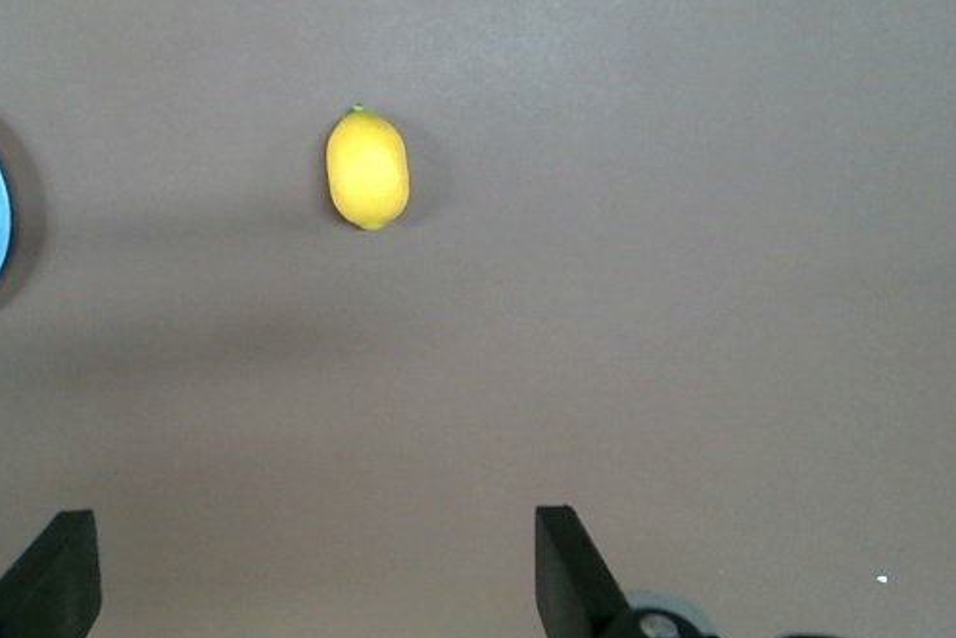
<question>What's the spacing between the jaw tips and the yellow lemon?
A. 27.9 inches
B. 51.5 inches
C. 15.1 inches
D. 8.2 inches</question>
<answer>C</answer>
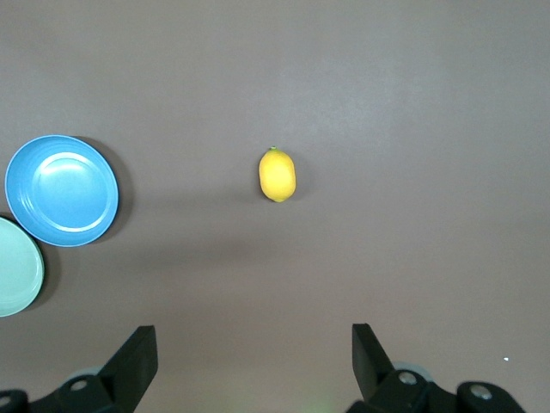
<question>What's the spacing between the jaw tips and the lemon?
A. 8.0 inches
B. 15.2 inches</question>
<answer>B</answer>
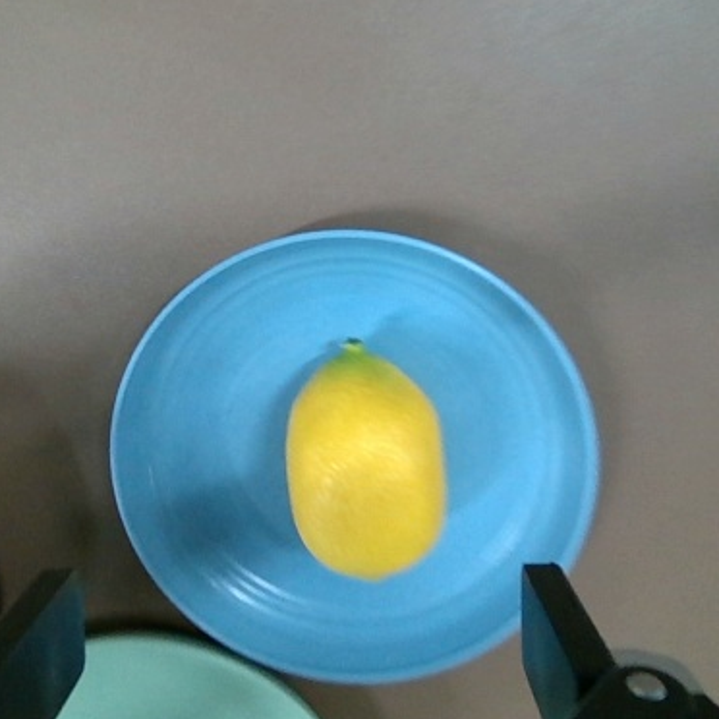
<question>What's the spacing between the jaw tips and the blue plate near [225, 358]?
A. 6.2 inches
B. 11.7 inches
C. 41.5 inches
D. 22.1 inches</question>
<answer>A</answer>
